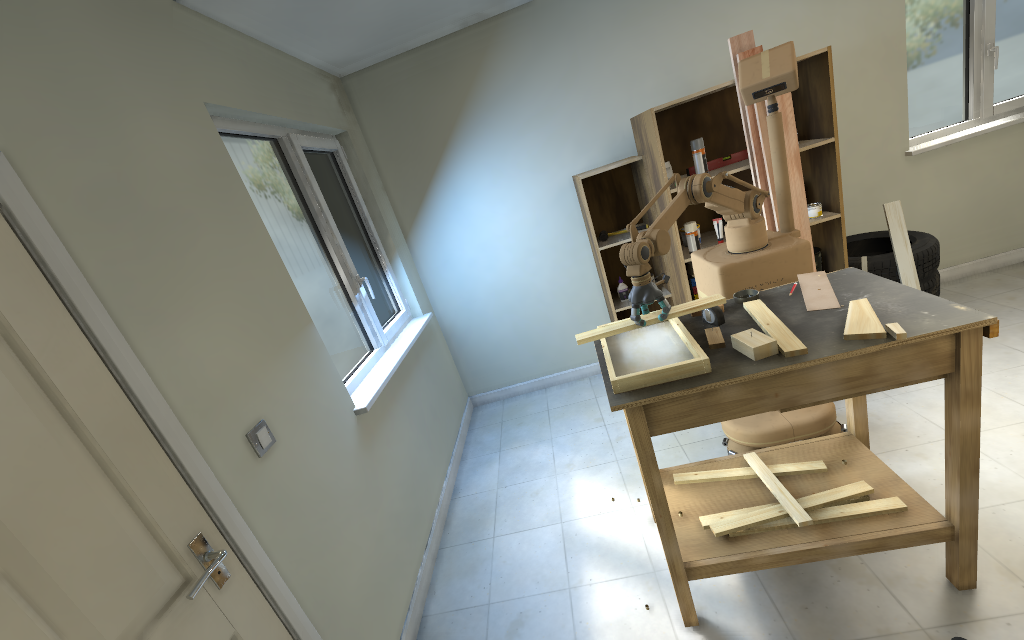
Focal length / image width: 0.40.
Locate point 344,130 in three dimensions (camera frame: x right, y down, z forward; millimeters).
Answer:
(-1030, -1166, 2651)

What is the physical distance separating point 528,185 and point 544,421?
164.7cm

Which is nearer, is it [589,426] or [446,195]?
[589,426]

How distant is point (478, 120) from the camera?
285.0cm

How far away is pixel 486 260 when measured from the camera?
3.16 m

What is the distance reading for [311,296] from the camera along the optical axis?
4.89 meters

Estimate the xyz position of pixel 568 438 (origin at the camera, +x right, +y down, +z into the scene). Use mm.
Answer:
(362, 759, 2762)

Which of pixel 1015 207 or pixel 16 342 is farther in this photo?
pixel 1015 207

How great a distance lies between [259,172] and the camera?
460.7cm

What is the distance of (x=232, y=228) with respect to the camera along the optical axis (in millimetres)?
1470

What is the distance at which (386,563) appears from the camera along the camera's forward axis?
5.851ft

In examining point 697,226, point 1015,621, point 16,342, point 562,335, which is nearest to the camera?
point 16,342

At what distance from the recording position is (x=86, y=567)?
835 millimetres

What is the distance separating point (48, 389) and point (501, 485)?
6.799 feet

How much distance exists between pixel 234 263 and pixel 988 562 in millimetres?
2678

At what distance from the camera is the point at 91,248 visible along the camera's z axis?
1006 millimetres

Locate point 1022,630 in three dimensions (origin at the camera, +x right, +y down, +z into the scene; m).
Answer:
(1.467, 0.892, 1.238)

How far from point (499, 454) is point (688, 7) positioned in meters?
3.00

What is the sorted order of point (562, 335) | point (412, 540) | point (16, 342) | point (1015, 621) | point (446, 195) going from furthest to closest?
point (562, 335)
point (446, 195)
point (412, 540)
point (1015, 621)
point (16, 342)

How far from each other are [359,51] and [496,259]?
150.3cm

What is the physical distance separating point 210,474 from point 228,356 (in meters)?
0.35

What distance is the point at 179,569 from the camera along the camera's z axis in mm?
1004
